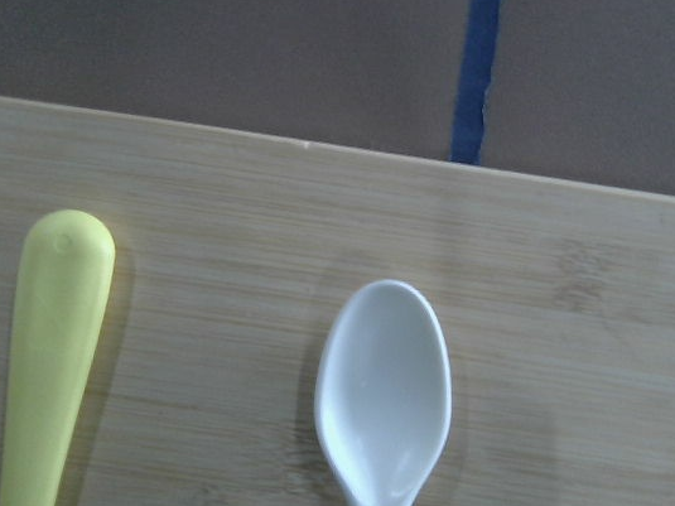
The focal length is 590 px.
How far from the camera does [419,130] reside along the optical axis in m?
0.169

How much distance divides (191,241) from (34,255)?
3.8 centimetres

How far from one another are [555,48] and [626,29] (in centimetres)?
2.2

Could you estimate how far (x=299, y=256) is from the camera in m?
0.157

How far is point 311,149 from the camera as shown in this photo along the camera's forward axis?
159mm

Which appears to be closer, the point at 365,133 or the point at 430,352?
the point at 430,352

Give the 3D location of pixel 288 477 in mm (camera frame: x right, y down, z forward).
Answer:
(-13, 58, 153)

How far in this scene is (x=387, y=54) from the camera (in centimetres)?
17.1

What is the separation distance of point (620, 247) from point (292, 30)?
11.1 centimetres

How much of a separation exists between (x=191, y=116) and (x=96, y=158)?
0.094 feet

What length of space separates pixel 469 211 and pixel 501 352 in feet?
0.126

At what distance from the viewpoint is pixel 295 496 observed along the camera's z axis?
15.3 cm

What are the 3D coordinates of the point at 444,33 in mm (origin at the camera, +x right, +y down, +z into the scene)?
(32, -65, 171)

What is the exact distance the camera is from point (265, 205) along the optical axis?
6.22 inches

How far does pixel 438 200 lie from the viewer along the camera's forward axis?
15.7 cm

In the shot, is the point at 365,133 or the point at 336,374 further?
the point at 365,133

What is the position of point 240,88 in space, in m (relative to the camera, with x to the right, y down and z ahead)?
(-0.028, -0.048, 0.171)

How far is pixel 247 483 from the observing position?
0.504ft

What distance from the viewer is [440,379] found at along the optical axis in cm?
14.7

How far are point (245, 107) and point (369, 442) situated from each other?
9.9 centimetres
